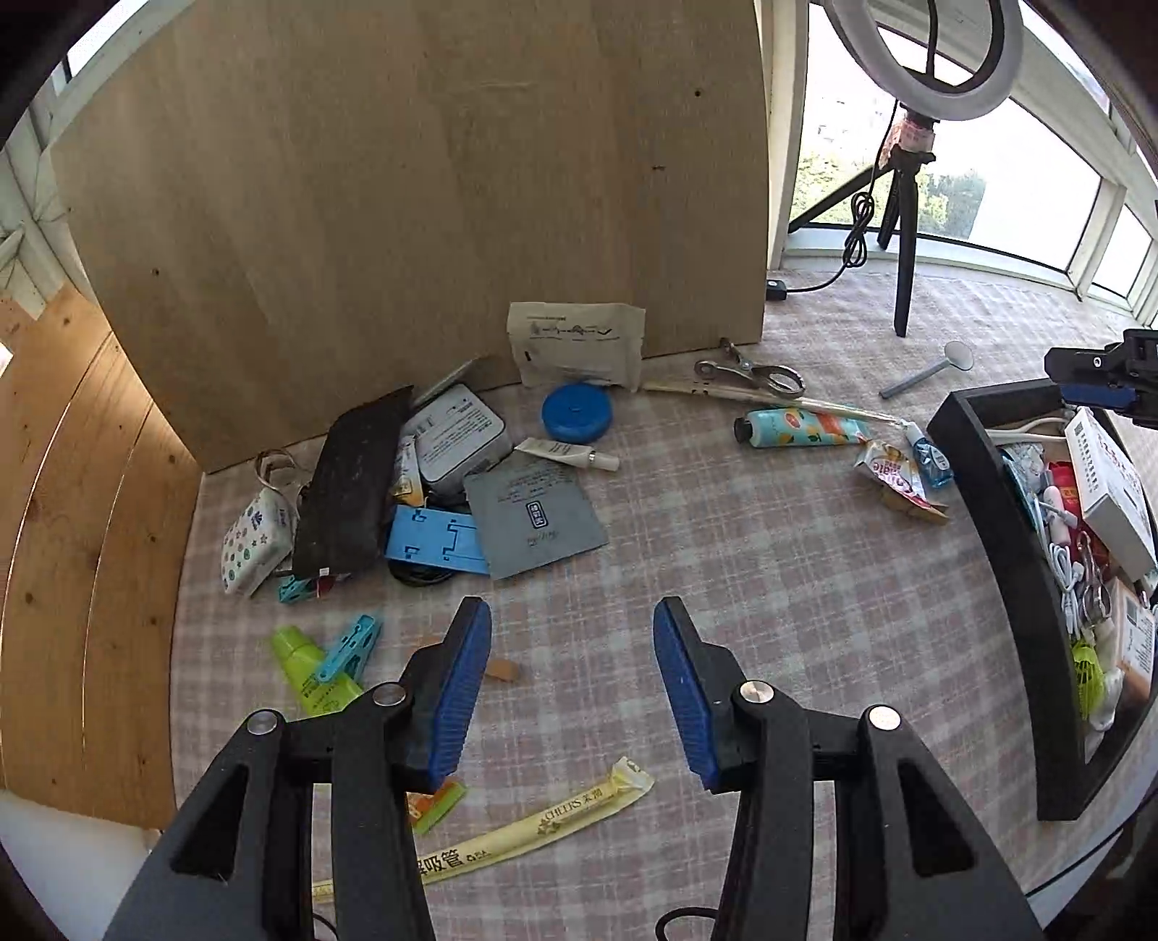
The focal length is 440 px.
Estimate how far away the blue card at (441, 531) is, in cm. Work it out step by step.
True size ≈ 3.5 cm
Endpoints: (435, 567), (445, 510)
Apparent size = √((445 − 435)² + (567 − 510)²) = 58 px
Depth = focal length × true size ÷ apparent size = 440 × 3.5 ÷ 58 = 26.6 cm
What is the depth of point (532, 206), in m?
0.231
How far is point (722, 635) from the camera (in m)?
0.225
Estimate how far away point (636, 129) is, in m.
0.198
